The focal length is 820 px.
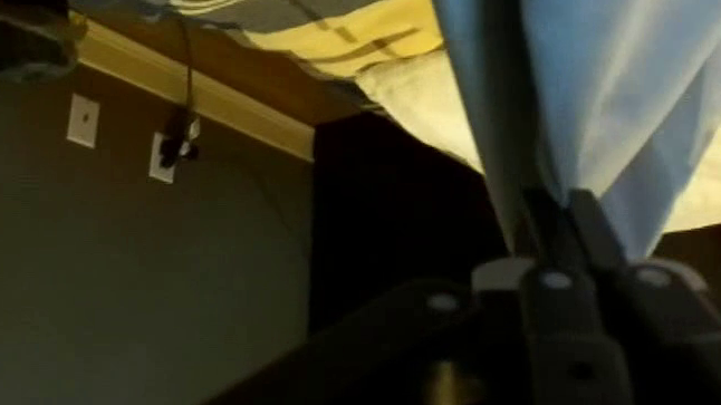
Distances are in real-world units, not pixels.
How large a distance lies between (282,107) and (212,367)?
70.3 centimetres

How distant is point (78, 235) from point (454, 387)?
5.567ft

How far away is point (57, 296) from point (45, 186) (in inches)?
8.68

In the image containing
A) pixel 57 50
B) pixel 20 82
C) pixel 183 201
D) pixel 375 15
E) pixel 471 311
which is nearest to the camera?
pixel 471 311

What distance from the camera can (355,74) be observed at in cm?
68.8

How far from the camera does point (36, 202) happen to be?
1.664 meters

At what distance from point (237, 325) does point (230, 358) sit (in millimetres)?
79

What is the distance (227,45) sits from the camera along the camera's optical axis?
6.234 ft

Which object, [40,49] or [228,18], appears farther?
[40,49]

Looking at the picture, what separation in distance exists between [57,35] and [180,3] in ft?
3.201

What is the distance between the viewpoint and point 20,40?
1.512 m

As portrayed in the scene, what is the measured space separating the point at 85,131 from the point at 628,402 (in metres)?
1.800

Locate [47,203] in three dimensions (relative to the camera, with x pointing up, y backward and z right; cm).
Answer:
(0.0, -167.9, -62.6)

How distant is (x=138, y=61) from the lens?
6.158ft

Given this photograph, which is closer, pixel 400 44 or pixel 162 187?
pixel 400 44

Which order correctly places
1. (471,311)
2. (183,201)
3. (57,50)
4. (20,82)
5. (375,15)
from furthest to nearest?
(183,201) > (20,82) > (57,50) > (375,15) > (471,311)

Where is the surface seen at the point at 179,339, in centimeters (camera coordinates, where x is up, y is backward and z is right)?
(-29.9, -183.9, -39.6)

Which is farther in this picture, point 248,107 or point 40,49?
point 248,107

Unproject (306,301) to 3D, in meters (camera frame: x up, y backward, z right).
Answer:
(-0.255, -2.144, -0.138)

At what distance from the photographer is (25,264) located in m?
1.620

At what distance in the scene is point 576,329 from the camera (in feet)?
0.360

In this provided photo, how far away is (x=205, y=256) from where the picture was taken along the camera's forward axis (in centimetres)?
193.8

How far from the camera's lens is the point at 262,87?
208.8cm
